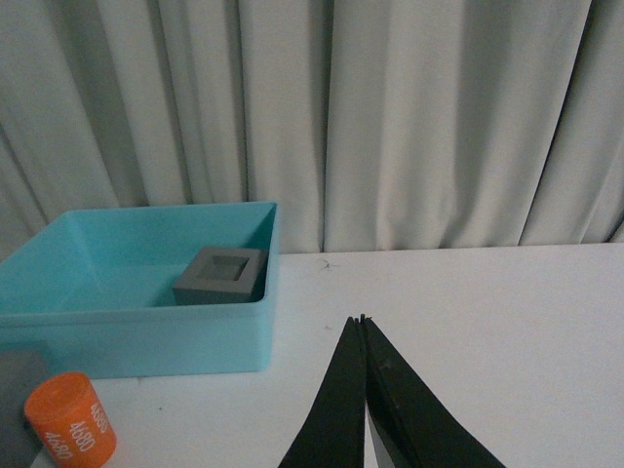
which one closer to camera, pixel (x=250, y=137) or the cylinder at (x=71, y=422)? The cylinder at (x=71, y=422).
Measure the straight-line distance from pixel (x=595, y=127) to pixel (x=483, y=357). ~336 millimeters.
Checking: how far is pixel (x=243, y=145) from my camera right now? ~541 millimeters.
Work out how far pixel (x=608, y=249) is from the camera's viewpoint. ~620 millimeters.
